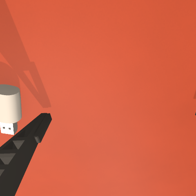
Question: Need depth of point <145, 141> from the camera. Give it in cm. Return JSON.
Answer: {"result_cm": 11.5}

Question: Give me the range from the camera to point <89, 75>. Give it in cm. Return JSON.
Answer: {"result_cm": 8.5}

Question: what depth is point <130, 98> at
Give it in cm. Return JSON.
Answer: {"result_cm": 9.3}

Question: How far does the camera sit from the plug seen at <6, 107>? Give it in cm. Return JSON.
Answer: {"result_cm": 8.6}

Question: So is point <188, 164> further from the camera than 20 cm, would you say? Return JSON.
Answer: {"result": false}

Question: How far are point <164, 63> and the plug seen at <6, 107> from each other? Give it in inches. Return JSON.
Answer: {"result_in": 3.8}

